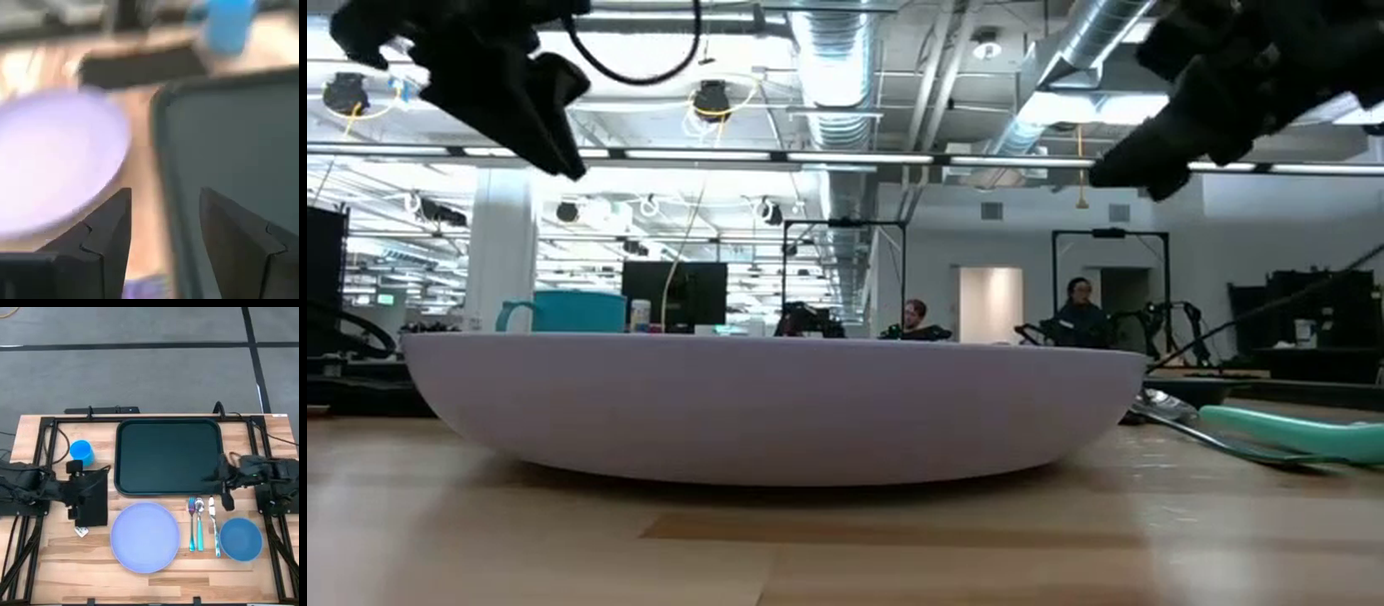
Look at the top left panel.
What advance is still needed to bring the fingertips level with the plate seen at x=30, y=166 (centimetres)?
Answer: approx. 23.2 cm
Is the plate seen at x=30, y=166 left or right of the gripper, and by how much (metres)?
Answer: left by 0.157 m
